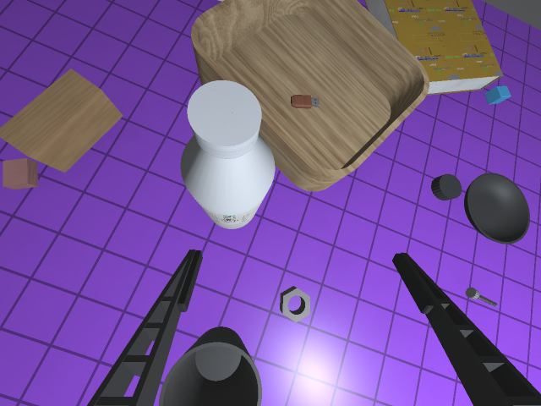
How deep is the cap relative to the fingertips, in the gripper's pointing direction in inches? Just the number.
8.2
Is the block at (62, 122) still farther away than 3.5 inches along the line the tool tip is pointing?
yes
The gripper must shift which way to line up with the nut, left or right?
right
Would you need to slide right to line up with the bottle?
no
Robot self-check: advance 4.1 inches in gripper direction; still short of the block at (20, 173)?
yes
